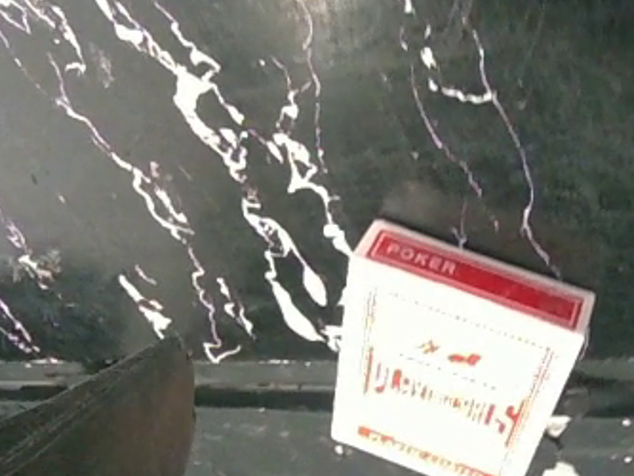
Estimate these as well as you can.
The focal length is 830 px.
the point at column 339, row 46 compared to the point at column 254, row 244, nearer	the point at column 339, row 46
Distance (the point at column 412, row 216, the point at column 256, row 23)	6.5 cm
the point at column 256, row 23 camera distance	21.0 cm
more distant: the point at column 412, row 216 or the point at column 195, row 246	the point at column 195, row 246
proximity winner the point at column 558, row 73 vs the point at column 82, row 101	the point at column 558, row 73
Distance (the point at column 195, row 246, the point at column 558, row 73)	14.2 cm
